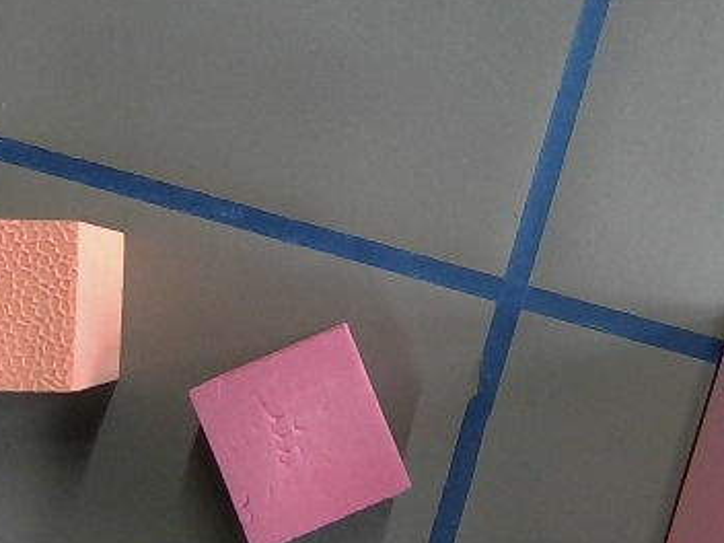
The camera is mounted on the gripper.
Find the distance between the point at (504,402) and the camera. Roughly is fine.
Roughly 388 mm.
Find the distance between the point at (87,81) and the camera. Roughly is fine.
Roughly 390 mm.
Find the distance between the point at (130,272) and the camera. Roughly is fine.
Roughly 389 mm.
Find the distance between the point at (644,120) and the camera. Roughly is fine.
Roughly 390 mm.
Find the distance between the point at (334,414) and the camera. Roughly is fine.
Roughly 330 mm.
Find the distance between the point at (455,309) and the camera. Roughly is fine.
Roughly 388 mm.
